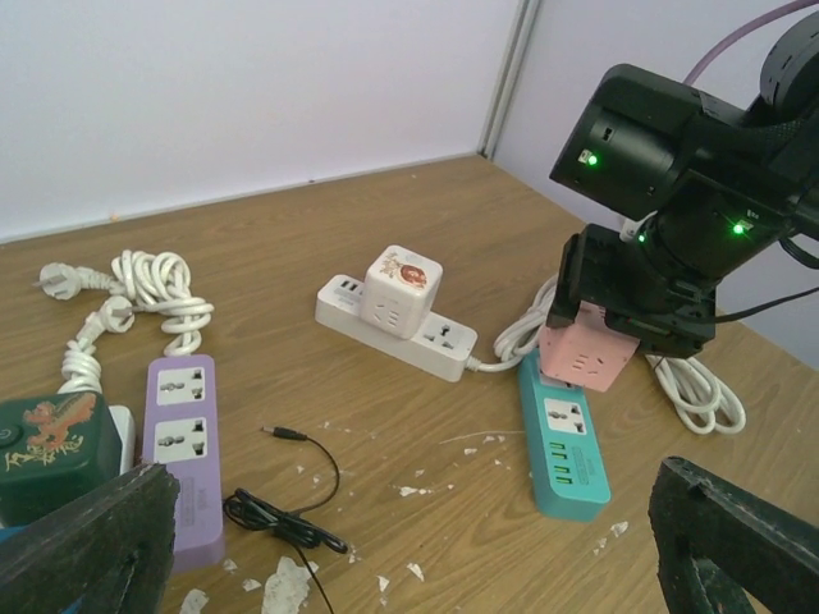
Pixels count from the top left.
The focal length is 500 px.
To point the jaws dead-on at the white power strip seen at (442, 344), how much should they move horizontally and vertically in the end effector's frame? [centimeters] right 3.1, then down 15.7
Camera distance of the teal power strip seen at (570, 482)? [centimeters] 38.0
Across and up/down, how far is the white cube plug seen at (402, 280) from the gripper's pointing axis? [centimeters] left 0.5, then down 8.9
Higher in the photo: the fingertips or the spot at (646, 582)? the fingertips
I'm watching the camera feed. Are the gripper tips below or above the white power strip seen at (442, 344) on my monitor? below
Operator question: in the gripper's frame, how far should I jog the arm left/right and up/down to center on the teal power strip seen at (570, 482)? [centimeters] right 12.3, then down 20.9
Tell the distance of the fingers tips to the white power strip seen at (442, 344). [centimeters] 37.5
